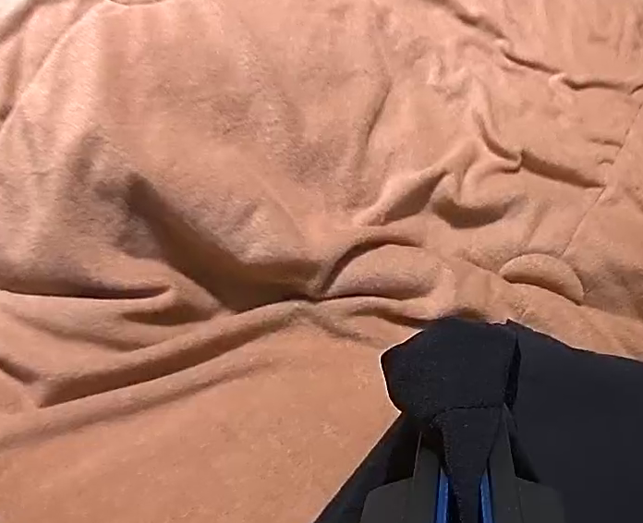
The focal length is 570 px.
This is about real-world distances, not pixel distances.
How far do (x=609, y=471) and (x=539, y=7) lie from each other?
0.461 meters

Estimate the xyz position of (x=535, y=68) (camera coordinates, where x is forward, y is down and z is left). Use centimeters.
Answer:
(43.2, -16.3, -17.1)

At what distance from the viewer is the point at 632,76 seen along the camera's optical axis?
45.7 centimetres

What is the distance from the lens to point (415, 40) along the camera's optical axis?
14.52 inches

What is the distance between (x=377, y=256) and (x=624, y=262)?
0.470ft

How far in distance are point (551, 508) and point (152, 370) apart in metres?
0.237

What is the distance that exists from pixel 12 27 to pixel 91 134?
3.90 inches

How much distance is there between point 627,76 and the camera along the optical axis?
45.6 centimetres

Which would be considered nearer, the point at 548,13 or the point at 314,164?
the point at 314,164

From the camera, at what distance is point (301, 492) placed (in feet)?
0.811

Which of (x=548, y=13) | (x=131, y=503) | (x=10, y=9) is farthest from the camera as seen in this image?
(x=548, y=13)

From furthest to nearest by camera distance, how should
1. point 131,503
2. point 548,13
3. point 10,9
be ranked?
1. point 548,13
2. point 10,9
3. point 131,503

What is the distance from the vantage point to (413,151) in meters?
0.338

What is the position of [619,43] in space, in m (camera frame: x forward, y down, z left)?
(0.481, -0.223, -0.284)

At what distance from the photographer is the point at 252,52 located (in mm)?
307

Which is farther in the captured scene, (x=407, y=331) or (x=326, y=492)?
(x=407, y=331)

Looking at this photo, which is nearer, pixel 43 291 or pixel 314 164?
pixel 43 291

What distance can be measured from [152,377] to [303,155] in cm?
14.3

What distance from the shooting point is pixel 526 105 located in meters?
0.389

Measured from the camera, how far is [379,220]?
1.050 feet

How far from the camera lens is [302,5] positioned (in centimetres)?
33.2

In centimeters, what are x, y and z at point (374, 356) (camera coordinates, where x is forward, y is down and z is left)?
(29.8, 5.0, -2.8)

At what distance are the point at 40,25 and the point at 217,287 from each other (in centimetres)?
18.3
